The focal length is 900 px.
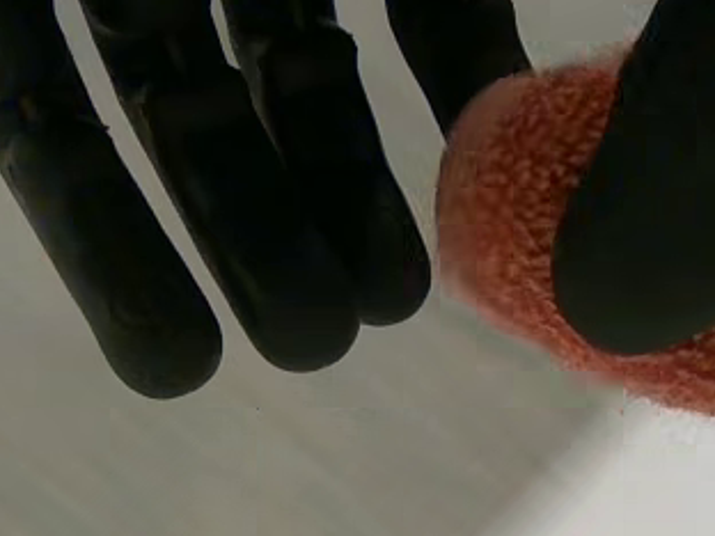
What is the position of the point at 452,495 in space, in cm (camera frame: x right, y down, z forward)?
(6.2, 14.8, 57.2)

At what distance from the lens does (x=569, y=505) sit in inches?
21.34

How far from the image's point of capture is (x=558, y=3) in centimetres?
63.6

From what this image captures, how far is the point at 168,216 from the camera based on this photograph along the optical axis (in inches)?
22.00

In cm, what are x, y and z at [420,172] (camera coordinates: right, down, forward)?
(4.2, -6.1, 59.7)

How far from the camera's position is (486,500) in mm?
576

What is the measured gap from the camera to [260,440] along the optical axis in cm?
55.0

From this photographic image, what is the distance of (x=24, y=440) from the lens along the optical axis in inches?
20.50

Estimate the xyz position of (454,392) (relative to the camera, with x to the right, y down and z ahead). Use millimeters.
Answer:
(64, 82, 582)

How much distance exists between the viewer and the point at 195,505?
1.758 feet

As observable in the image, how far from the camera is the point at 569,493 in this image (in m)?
0.555

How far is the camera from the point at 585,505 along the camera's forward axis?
525 millimetres
